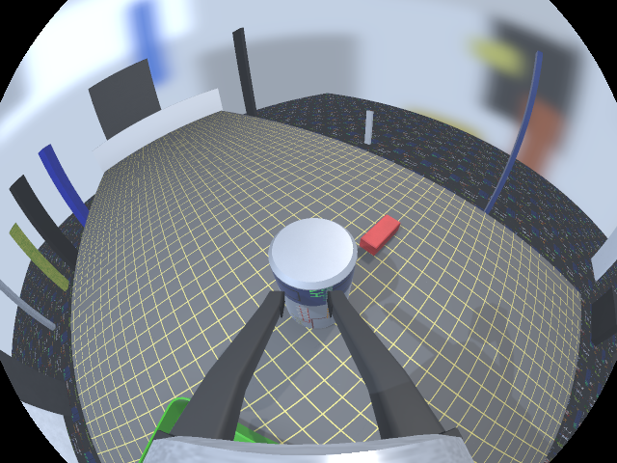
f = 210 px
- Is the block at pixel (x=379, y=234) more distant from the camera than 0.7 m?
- Nope.
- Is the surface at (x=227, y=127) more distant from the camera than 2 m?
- Nope.
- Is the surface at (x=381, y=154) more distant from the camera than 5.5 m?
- Nope.
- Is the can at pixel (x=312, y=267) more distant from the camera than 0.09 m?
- Yep.
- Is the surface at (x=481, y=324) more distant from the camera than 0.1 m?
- Yep.
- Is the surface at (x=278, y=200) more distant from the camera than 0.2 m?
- Yep.
